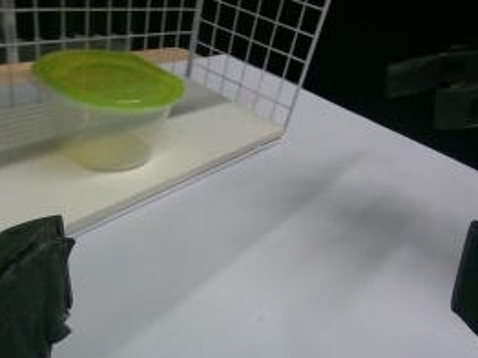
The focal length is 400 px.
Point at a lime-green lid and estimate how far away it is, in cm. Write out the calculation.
Pixel: (106, 79)
Edges: (31, 71), (183, 88)
Size in pixels = sqrt((183 - 31)^2 + (88 - 71)^2) = 153 px
Physical size ≈ 10.6 cm
Depth = focal length * physical size / size in pixels = 400 * 10.6 / 153 = 27.7 cm
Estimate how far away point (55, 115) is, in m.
0.281
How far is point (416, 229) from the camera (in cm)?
37.3
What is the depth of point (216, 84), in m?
0.535
